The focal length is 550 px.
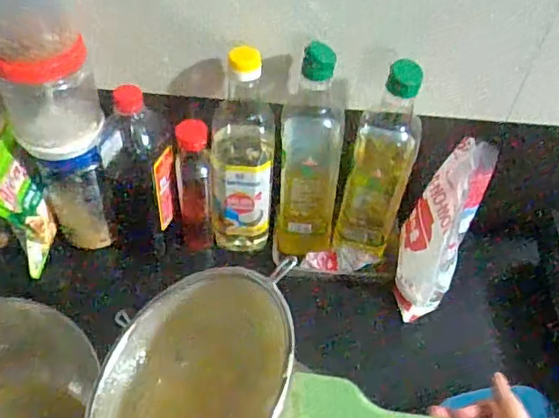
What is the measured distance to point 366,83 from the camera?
62.0 cm

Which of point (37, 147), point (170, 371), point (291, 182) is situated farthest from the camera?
point (291, 182)

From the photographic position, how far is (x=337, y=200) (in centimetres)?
67.8

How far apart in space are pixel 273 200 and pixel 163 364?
1.016 feet

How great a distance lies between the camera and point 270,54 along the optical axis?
621 mm

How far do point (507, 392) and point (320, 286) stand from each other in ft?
1.042

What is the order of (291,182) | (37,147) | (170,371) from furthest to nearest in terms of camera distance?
(291,182) → (37,147) → (170,371)

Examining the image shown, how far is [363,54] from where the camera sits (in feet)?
1.996

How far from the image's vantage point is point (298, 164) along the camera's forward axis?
0.664 meters

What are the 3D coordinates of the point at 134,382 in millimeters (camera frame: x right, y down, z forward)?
(-114, 136, 427)

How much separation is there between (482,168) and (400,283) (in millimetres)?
172

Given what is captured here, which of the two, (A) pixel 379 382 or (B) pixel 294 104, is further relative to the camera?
(A) pixel 379 382

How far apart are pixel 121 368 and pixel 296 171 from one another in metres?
0.328

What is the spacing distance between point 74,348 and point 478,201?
1.808 feet

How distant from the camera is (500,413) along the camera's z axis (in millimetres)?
411

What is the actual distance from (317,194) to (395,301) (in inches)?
6.76

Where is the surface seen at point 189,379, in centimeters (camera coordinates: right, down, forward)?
(-7.1, 13.4, 42.8)

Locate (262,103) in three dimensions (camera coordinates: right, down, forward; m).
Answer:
(-0.020, -0.123, 0.634)

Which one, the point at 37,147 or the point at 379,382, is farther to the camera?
the point at 379,382

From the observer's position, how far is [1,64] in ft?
1.745

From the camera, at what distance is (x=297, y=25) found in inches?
24.05

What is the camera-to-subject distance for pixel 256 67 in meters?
0.571
